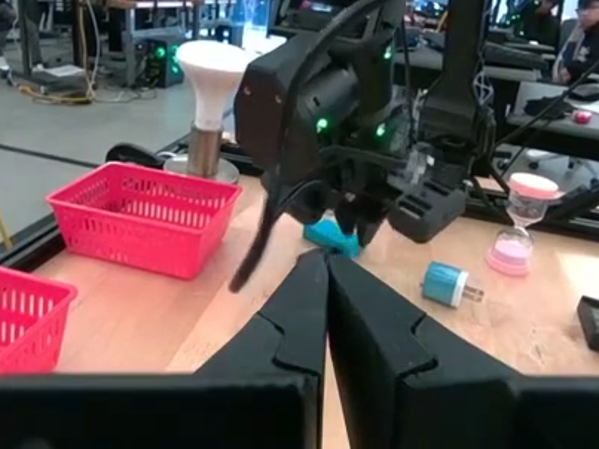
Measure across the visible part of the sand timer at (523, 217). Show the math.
Actual span ≈ 10.4 cm
Opposite edges: (505, 274), (537, 176)
Span in pixels = √((537 - 505)² + (274 - 176)²) = 103 px
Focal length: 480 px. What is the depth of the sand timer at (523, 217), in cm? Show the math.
Distance from the camera = focal length · actual span / span in pixels = 480 · 10.4 / 103 = 48.5 cm
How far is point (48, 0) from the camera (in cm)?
375.1
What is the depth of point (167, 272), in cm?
42.1
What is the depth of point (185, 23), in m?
4.381
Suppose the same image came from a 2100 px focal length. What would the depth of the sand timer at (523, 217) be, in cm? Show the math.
Distance from the camera = focal length · actual span / span in pixels = 2100 · 10.4 / 103 = 212.0 cm
